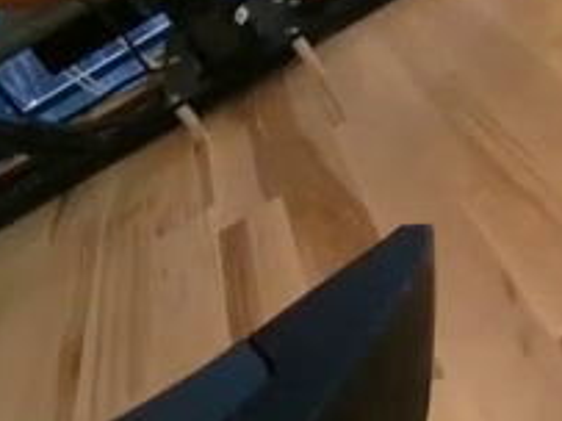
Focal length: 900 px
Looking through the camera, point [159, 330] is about 0.523m away.
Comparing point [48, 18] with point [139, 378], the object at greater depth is point [48, 18].
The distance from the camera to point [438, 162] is 0.498m.
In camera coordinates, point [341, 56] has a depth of 0.709m.
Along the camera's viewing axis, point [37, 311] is 0.631m out.
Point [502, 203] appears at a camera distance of 0.432m.
